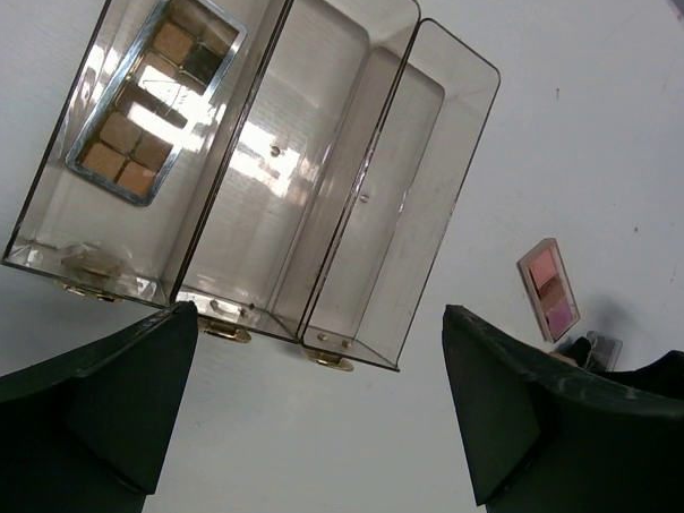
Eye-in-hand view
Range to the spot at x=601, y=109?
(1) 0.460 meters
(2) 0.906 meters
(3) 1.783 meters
1
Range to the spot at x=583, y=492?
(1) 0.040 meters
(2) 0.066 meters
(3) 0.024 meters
2
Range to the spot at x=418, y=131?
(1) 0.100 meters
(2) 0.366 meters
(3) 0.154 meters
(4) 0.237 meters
2
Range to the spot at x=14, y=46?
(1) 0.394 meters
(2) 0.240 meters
2
